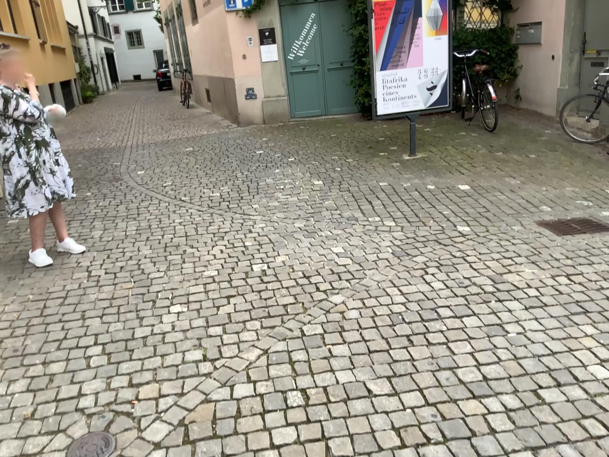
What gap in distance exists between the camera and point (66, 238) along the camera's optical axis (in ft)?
13.4

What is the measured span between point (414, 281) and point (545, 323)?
2.74ft

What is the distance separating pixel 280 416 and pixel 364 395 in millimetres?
390

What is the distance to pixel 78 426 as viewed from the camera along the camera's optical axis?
84.9 inches

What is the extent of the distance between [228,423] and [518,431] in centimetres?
118

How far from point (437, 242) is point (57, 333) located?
2727 mm

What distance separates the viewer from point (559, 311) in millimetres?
2865

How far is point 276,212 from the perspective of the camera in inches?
192

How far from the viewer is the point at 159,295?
3.29 m

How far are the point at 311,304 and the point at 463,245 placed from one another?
4.80ft

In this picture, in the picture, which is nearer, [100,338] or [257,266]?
[100,338]

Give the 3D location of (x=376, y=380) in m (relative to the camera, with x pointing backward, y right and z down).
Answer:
(-2.36, 0.36, 0.71)

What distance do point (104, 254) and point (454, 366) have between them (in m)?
2.83

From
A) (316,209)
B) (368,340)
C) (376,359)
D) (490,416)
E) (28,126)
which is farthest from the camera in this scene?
(316,209)

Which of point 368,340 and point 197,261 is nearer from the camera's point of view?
point 368,340

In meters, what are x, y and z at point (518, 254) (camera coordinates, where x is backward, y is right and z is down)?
(-3.65, 1.59, 0.19)

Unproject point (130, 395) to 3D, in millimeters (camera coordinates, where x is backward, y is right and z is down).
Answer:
(-2332, -779, 770)

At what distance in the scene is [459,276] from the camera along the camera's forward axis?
11.0ft

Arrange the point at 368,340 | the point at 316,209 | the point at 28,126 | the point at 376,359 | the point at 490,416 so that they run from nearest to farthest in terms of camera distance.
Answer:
1. the point at 490,416
2. the point at 376,359
3. the point at 368,340
4. the point at 28,126
5. the point at 316,209

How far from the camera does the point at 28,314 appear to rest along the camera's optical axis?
3129 mm

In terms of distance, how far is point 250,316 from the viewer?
9.80ft

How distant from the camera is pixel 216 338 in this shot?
2.78 metres

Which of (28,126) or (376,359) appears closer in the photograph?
(376,359)
